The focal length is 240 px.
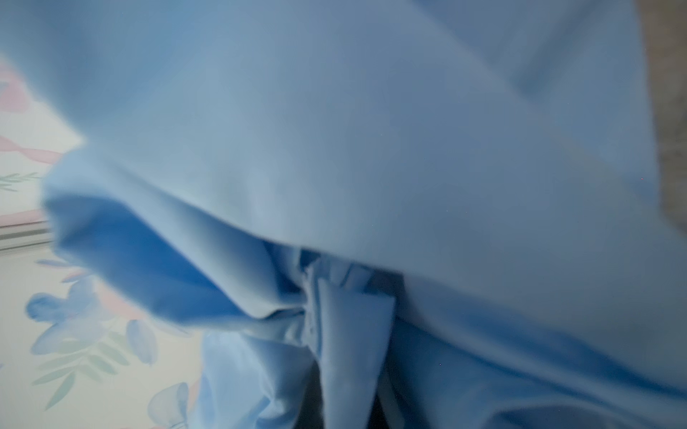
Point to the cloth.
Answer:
[335,149]

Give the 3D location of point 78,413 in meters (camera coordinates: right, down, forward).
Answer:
(-0.400, 0.281, 0.368)

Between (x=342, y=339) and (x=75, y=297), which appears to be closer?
(x=342, y=339)

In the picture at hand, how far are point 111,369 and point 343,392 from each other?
0.553 m

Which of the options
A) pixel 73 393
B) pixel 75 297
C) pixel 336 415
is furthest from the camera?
pixel 75 297

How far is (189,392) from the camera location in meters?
0.444

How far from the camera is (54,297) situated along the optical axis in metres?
0.405

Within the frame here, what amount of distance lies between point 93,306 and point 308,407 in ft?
1.864

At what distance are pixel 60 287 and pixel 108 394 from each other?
19.0 cm

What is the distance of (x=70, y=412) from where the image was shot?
0.365 metres

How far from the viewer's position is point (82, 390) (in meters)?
0.380

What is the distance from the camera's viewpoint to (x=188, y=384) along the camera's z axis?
0.448m

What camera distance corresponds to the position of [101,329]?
41.9 cm

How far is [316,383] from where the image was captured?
0.239 ft

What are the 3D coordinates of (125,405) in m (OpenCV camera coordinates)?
(-0.354, 0.290, 0.397)

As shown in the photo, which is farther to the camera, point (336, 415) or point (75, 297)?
point (75, 297)

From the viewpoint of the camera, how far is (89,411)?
1.230ft

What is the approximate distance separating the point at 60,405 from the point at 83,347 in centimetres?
7.4
